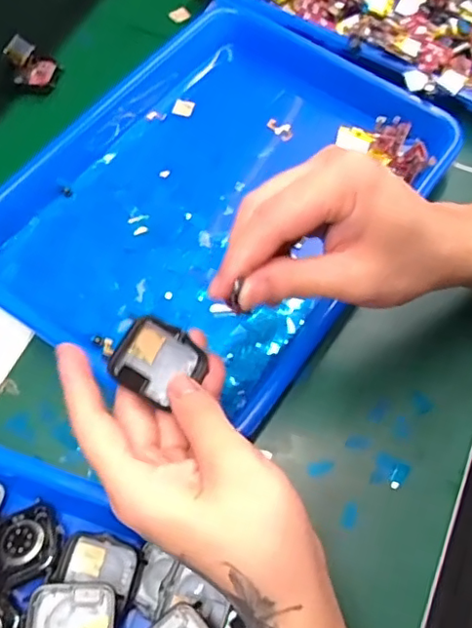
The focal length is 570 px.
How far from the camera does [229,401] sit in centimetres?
36.7

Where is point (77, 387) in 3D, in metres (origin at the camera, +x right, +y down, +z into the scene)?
(-0.073, 0.035, 0.267)

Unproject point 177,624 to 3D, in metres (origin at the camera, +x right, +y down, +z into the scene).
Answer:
(-0.031, 0.162, 0.290)

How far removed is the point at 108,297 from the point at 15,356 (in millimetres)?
73

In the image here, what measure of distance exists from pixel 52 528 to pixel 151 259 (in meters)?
0.192

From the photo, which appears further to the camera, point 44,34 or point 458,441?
point 44,34

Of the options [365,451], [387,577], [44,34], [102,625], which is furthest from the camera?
[44,34]

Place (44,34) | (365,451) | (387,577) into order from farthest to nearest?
(44,34)
(365,451)
(387,577)

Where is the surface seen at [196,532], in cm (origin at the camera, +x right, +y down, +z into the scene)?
(-1.6, 9.0, 23.1)

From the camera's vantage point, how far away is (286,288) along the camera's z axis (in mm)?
270

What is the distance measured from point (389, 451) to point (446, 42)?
1.194ft

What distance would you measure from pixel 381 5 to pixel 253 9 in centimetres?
12.0

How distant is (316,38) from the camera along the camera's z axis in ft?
1.638

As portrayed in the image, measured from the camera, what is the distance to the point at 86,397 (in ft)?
0.870

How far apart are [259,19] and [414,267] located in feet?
1.084

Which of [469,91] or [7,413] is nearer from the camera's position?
[7,413]

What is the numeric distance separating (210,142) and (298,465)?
273 millimetres

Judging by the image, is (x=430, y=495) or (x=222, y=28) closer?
(x=430, y=495)

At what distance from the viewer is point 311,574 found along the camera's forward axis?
0.232 metres

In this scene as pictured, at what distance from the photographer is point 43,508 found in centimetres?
33.1

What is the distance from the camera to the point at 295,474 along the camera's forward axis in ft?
1.154

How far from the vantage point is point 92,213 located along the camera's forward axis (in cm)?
43.9

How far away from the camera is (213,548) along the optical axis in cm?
23.0
